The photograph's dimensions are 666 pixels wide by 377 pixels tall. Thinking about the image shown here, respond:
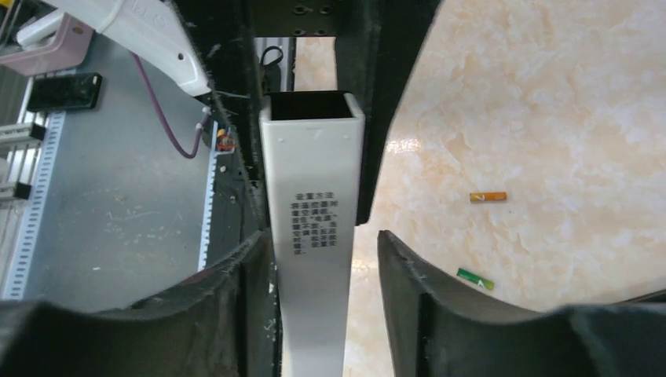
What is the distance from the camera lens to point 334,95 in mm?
107

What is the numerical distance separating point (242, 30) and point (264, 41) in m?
0.558

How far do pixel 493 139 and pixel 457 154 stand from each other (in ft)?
0.166

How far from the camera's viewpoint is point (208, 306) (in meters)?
0.071

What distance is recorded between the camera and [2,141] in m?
0.658

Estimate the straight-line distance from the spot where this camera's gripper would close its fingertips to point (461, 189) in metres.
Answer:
0.346

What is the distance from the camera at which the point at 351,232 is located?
0.117m

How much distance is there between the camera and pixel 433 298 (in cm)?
7.7

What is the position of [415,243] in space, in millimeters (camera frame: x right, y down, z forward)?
(108, 68, 446)

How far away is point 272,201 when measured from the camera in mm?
105

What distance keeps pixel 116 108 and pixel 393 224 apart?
559mm

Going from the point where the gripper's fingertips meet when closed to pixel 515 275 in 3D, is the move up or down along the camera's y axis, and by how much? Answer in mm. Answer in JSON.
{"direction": "down", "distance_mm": 81}

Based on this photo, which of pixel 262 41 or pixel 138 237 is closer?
pixel 138 237

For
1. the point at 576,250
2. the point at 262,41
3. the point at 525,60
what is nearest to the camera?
the point at 576,250

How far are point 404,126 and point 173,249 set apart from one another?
39.8 cm

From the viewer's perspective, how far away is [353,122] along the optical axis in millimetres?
94

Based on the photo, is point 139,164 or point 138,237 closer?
point 138,237

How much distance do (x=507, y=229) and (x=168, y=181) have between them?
0.516 metres

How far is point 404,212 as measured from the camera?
1.507 feet

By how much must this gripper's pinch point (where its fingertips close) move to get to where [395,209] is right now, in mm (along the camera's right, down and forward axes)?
(89, 5, 314)

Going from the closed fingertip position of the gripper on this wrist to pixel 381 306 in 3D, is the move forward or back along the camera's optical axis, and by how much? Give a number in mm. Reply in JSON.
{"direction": "forward", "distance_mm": 288}

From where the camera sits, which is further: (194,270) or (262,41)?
(262,41)

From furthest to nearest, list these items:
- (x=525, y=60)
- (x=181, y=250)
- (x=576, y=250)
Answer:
(x=181, y=250), (x=525, y=60), (x=576, y=250)

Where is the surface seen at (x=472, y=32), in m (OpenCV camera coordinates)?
(0.206, -0.235, 0.500)

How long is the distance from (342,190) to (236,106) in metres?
0.040

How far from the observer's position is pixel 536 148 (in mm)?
437

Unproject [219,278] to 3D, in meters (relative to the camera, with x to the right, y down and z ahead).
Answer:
(-0.030, 0.023, 0.091)
